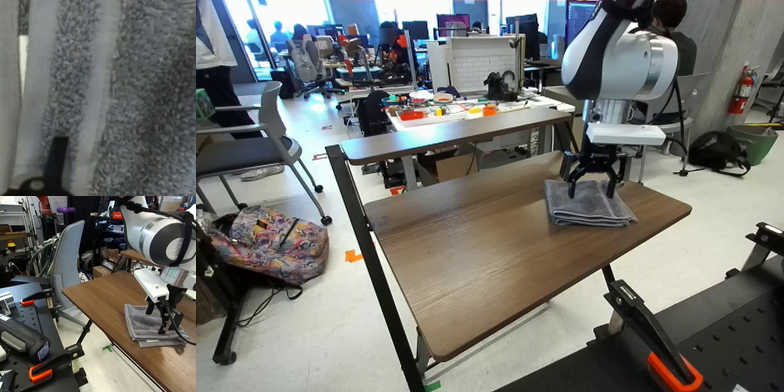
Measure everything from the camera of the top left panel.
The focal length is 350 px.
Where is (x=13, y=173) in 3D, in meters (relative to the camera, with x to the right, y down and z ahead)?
(-0.040, 0.036, 0.167)

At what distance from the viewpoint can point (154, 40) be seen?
153 mm

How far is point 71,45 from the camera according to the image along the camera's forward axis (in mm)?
153

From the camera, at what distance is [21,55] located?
16.4cm

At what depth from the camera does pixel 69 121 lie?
15.9 centimetres

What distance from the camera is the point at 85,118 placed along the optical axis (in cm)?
15.9

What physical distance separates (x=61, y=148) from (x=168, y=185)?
5.8 centimetres

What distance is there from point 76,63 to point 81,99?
0.053 ft

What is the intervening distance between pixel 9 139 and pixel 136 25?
0.081 metres

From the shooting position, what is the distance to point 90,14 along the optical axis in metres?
0.151

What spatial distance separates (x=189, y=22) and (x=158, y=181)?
75 millimetres

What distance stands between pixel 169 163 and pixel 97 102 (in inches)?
1.77

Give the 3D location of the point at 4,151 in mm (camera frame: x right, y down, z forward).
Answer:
(-46, 27, 172)

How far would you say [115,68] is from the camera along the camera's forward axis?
0.155 metres

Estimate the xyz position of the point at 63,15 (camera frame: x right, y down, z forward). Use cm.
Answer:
(-1.5, -3.5, 15.2)

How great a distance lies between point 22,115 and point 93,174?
43mm

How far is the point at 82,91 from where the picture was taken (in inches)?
6.17

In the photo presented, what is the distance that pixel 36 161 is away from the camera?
0.164 meters
